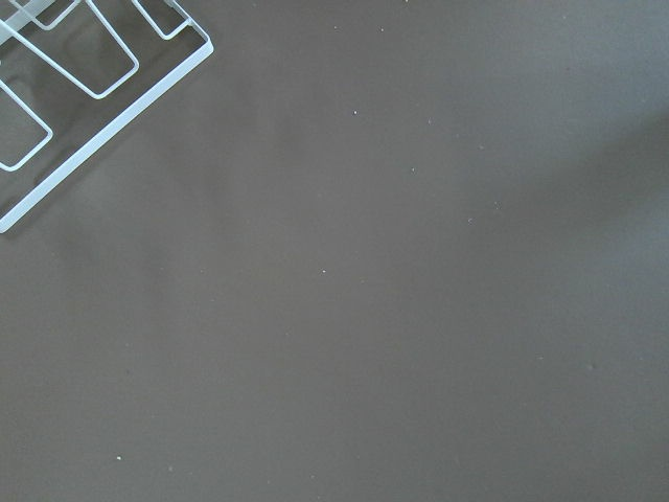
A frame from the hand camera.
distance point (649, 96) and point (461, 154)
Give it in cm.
16.8 centimetres
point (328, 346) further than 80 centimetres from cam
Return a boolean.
false
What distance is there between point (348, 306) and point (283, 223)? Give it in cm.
8.3 centimetres
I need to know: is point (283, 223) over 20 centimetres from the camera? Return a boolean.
true
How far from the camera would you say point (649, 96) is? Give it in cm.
40.4 centimetres
